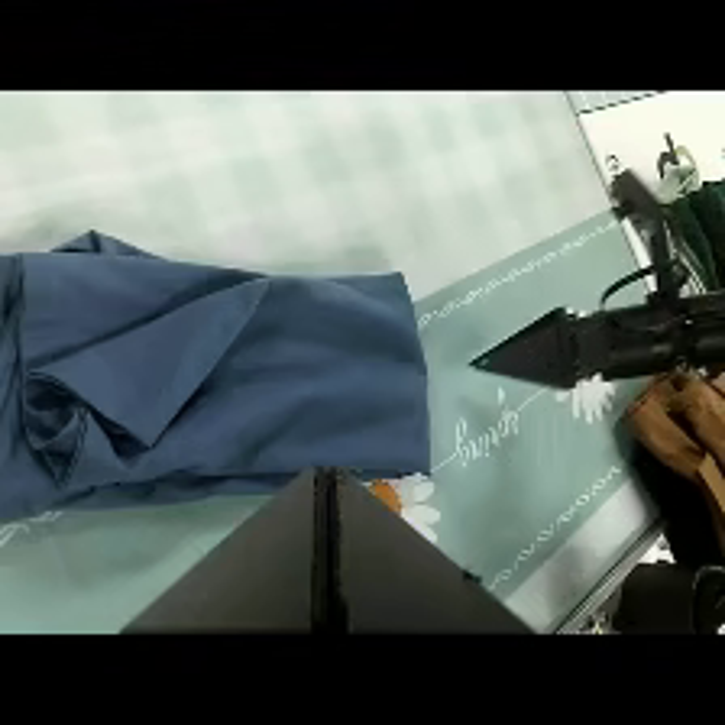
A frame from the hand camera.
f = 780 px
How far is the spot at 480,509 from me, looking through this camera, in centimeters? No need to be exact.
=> approx. 66 centimeters
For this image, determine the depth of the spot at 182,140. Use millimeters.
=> approx. 563 millimeters
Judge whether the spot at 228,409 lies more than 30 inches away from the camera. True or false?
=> false
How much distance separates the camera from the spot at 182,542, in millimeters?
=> approx. 497 millimeters
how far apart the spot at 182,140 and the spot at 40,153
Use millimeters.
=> approx. 106 millimeters
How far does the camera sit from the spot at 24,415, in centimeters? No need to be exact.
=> approx. 44 centimeters
